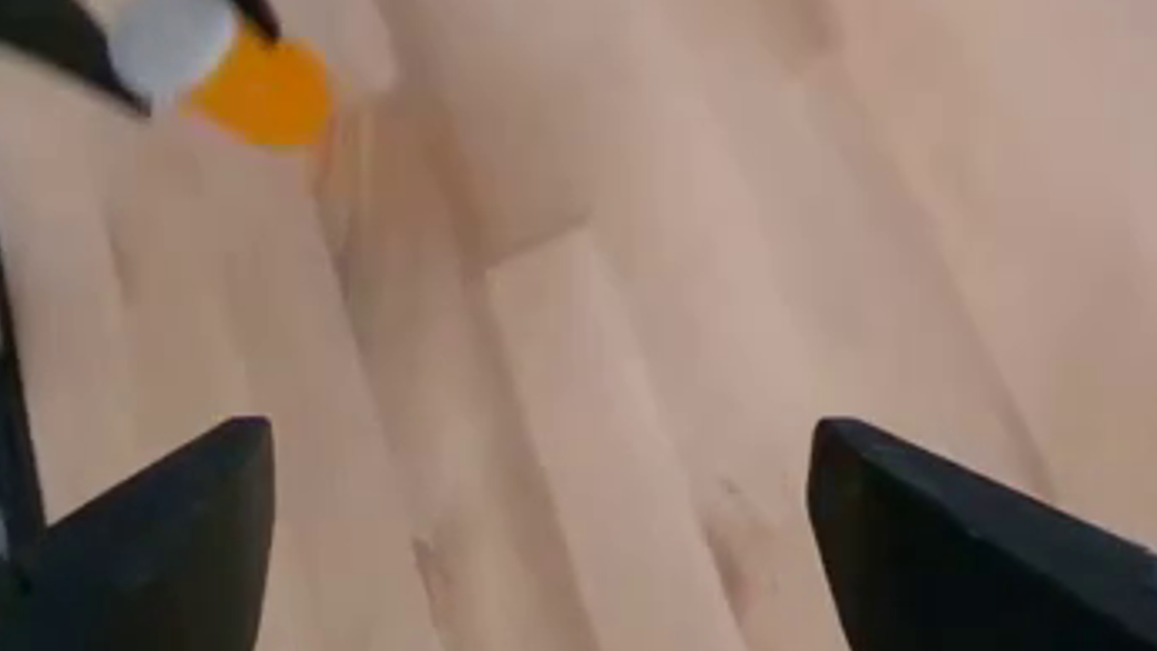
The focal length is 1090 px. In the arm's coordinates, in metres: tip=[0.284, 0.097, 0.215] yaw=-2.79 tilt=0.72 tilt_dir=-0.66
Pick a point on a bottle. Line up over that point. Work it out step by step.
Bottle: at (202, 65)
Going straight down, the gripper lands at: (828, 507)
Offset right in the picture: about -0.158 m
Offset up in the picture: about 0.129 m
Picture right, in the arm's axes = (cos(yaw), sin(yaw)) = (cos(-2.79), sin(-2.79)) = (-0.939, -0.344)
Picture up, in the arm's axes = (-sin(yaw), cos(yaw)) = (0.344, -0.939)
Move = offset right * picture right + offset up * picture up = -0.158 * (-0.939, -0.344) + 0.129 * (0.344, -0.939) = (0.193, -0.067) m
Goal = tip + move = (0.284, 0.097) + (0.193, -0.067) = (0.477, 0.030) m
Distance to move = sqrt(0.193^2 + (-0.067)^2) = 0.204 m
Lined up before moving (within 0.02 m)? 0.204 >= 0.02, so no
